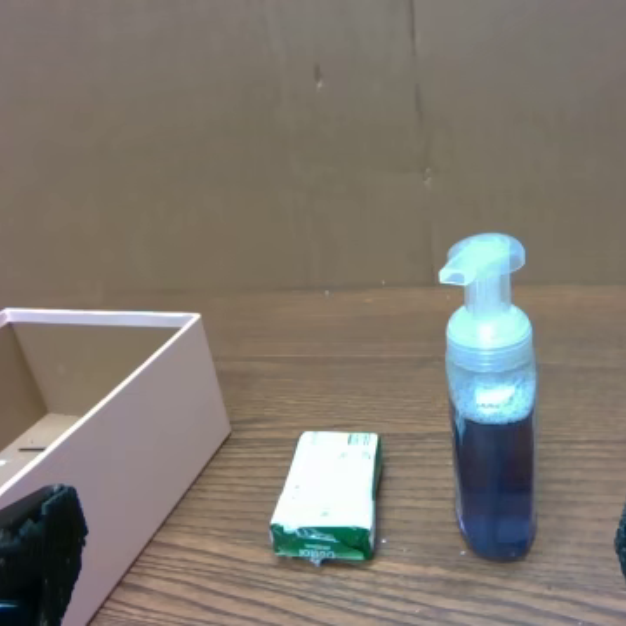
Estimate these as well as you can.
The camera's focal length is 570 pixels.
[request] if the hand moves 20cm straight ahead, does it still fall short of the bottle
Reply YES or NO.
[reply] NO
[request] How far across, left or right, is the bottle from the jaws in centimeters?
[reply] Just about 6.6cm to the right.
